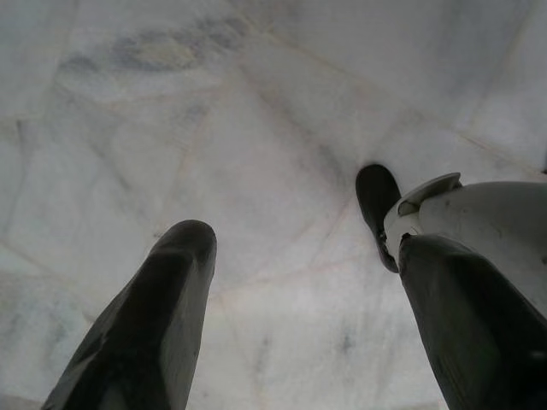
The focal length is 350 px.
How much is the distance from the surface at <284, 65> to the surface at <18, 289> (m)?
Estimated: 0.758 meters.
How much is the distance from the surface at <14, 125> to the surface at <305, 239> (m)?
Estimated: 0.654 meters.
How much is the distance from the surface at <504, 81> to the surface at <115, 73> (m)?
Estimated: 0.695 meters.
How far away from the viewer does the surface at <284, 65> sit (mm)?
It's 609 millimeters away.
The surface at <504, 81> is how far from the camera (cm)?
About 55.9 centimeters.
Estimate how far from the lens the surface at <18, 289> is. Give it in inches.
It's roughly 30.7 inches from the lens.
